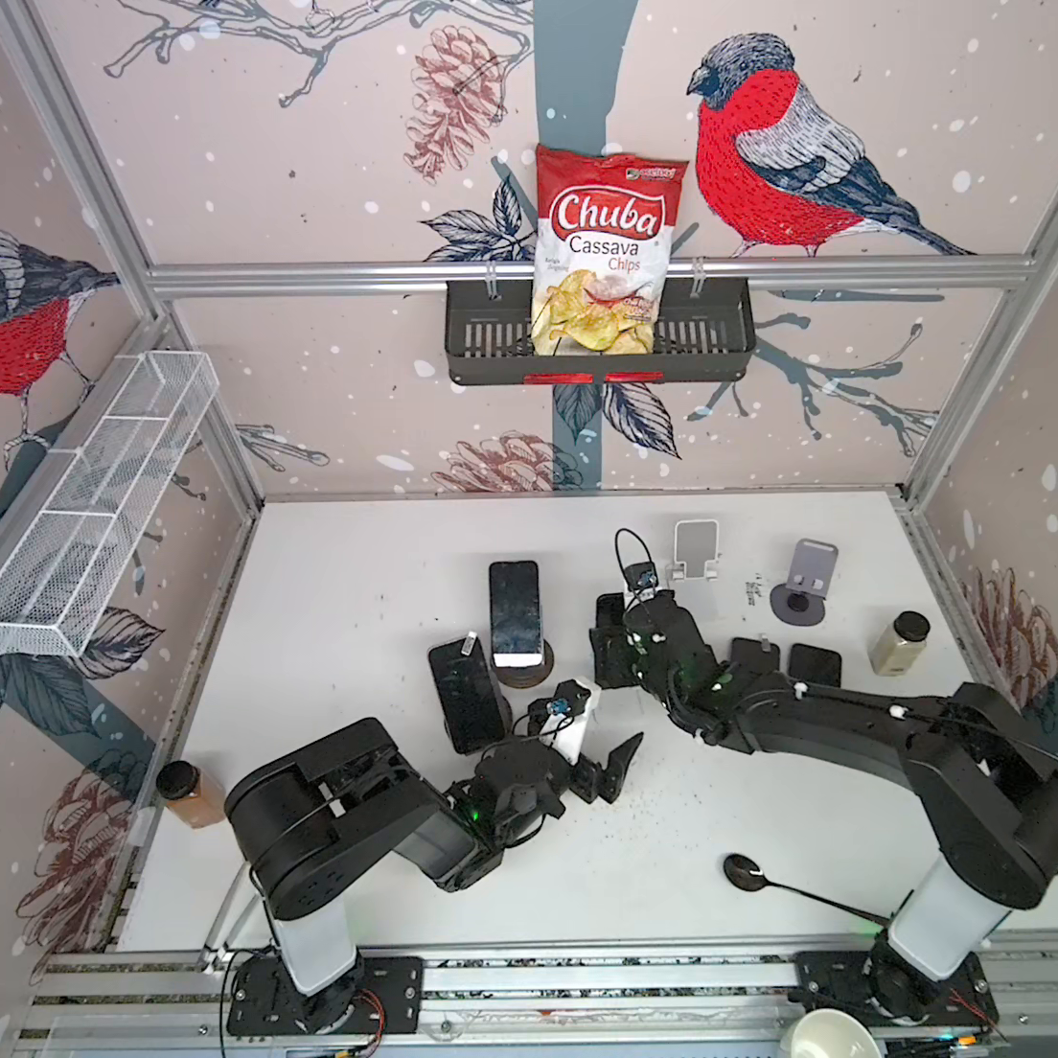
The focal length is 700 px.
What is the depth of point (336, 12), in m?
0.760
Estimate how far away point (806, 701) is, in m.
0.601
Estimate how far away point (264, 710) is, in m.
0.982
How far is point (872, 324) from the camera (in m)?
1.040
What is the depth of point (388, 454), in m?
1.218
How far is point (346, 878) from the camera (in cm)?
48.3
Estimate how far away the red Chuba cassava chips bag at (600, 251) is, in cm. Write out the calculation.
Endpoints: (587, 351), (613, 151)
True size: about 23.6 cm
Size in the image = sqrt((613 - 587)^2 + (351 - 151)^2) = 202 px
Depth = focal length * true size / size in the image = 700 * 23.6 / 202 = 81.8 cm
